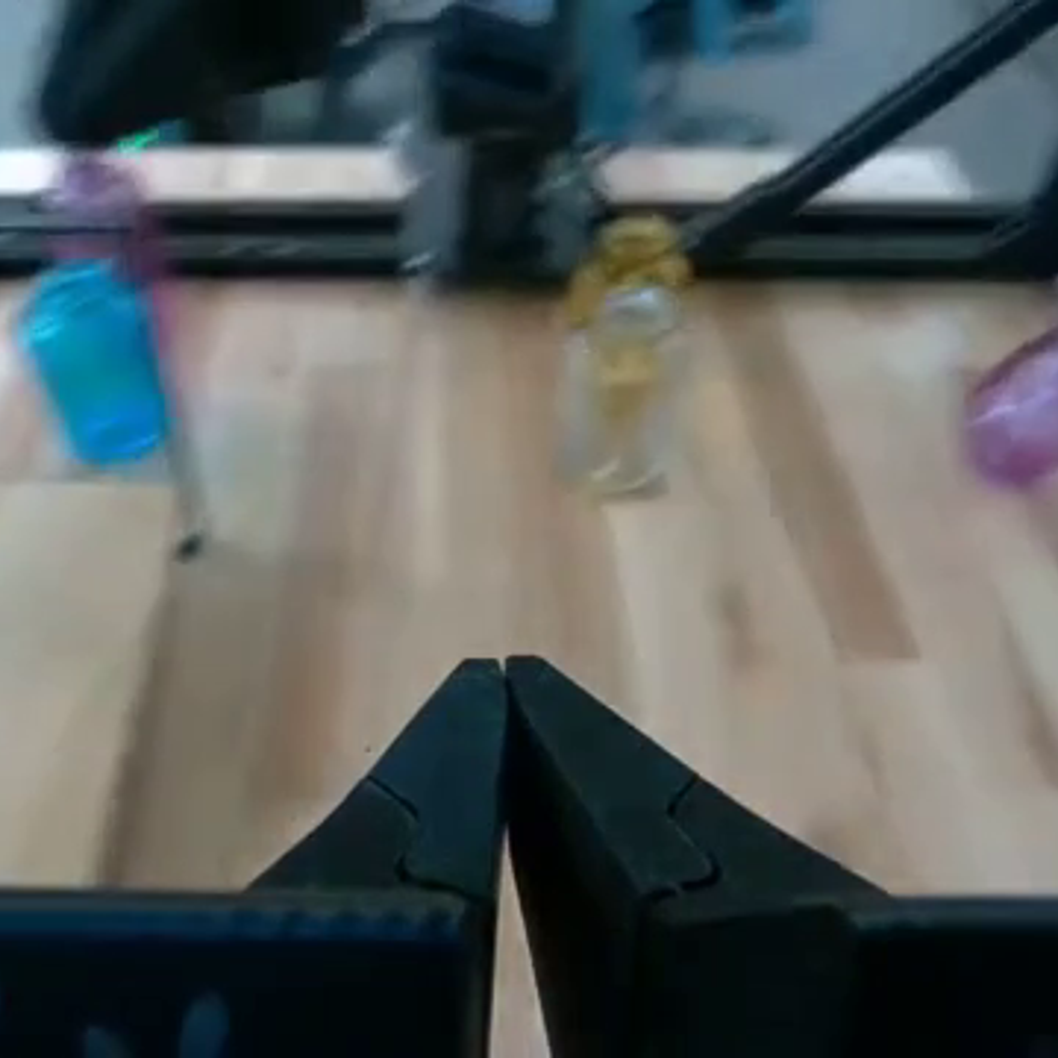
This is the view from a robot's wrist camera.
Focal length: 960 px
[request] Of the two ends of the x-interval covering the pink vase located at (x=1035, y=401) and the blue vase located at (x=86, y=333), which, right or left, is set by the pink vase located at (x=1035, y=401)?
Options: left | right
[reply] right
[request] If you cropped inward from the left edge of this photo, which would be cut off first, the pink vase located at (x=1035, y=401) or the blue vase located at (x=86, y=333)?
Options: the blue vase | the pink vase
[reply] the blue vase
